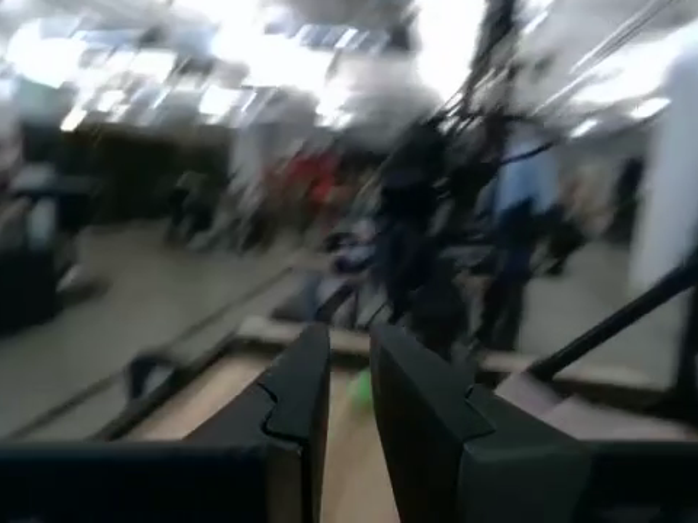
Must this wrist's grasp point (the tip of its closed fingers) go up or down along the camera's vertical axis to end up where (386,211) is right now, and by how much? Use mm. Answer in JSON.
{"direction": "up", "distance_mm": 73}

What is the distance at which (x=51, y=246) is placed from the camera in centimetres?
310.5

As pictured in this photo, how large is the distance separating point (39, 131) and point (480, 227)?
14.619ft

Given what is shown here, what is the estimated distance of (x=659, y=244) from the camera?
3.398m

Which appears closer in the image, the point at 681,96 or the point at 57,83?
the point at 681,96

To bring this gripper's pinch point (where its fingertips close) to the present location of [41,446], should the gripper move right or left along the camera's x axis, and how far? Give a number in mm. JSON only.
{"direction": "left", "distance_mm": 25}

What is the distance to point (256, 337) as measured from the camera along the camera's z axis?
32.37 inches

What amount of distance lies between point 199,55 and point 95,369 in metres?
3.070

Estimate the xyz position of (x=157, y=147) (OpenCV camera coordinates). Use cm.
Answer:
(-186.6, -111.1, 445.6)

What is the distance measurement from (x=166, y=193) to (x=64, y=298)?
1.504 metres

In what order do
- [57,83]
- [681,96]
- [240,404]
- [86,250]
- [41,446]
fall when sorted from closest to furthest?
[41,446] → [240,404] → [681,96] → [57,83] → [86,250]

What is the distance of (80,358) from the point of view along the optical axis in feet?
8.622

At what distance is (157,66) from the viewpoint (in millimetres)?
4247

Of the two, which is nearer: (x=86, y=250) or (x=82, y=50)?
(x=82, y=50)

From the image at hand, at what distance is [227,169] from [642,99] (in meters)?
3.543

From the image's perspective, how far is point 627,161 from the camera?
388.8 centimetres

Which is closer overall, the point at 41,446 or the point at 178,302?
the point at 41,446

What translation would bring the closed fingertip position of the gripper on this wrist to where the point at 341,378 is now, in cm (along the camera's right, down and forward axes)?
(-1.6, 16.1, 61.7)

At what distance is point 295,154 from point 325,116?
44.2cm

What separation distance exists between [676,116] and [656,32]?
70.4 centimetres

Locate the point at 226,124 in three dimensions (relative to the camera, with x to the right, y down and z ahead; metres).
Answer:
(-1.187, -1.320, 4.456)

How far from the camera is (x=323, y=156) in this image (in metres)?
4.442

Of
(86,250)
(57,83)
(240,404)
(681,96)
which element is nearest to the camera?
(240,404)

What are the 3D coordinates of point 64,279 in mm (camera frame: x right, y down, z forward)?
(-2322, 149, 3661)

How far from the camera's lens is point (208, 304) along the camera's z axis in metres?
3.576

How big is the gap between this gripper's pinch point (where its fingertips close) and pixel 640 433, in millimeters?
622

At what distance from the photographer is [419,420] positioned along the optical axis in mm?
74
